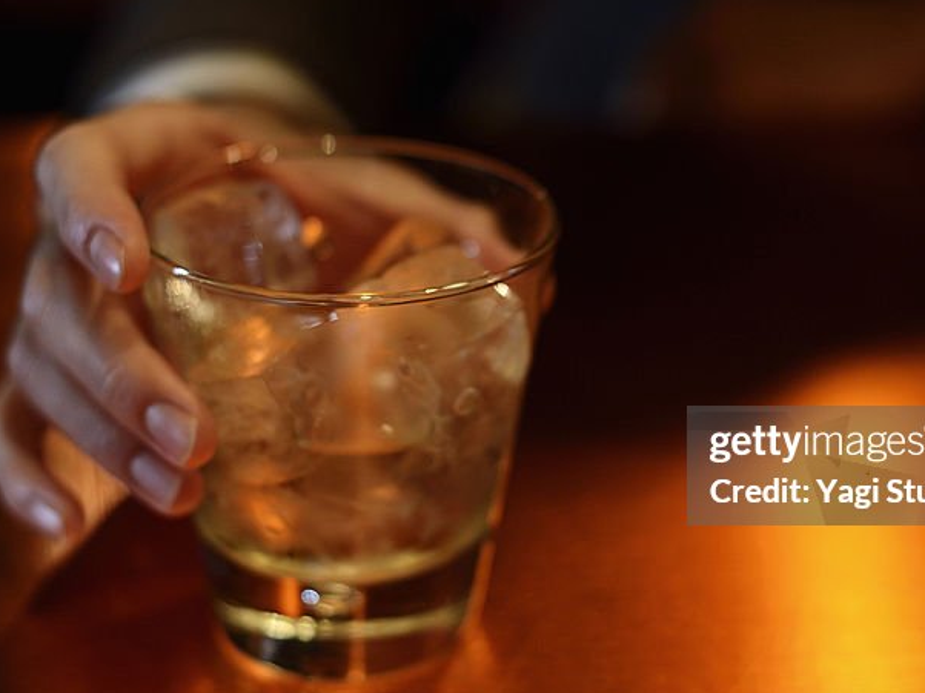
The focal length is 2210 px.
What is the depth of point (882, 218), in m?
0.663
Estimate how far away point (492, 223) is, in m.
0.459
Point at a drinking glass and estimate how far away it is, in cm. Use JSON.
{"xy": [349, 381], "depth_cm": 40.5}
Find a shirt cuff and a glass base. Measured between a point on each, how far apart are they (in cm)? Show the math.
Shirt cuff: pixel (229, 83), depth ≈ 64.0 cm
Glass base: pixel (346, 613), depth ≈ 42.1 cm
Gap in the image plane ≈ 13.2 cm
Depth gap = 64.0 − 42.1 = 21.9 cm
Straight-line distance = √(gap in the image plane² + depth gap²) = √(13.2² + 21.9²) = 25.6 cm
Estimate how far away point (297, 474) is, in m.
0.411
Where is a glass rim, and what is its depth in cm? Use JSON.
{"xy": [371, 149], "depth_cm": 47.3}
